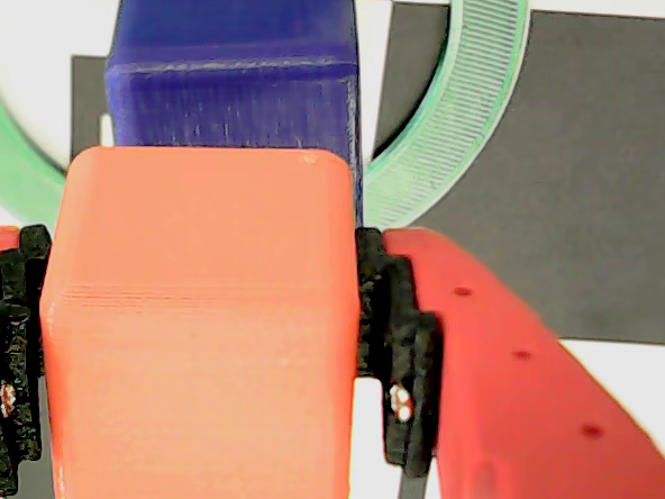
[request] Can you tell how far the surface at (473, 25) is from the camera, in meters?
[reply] 0.082 meters
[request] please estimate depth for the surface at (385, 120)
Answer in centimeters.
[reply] 8.7 centimeters
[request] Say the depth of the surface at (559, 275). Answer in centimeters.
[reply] 9.4 centimeters
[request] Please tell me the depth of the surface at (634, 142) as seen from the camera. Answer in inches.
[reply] 3.4 inches
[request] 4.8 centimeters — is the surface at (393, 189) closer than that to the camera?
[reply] no
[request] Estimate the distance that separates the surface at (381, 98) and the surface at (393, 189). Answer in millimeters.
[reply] 11 millimeters
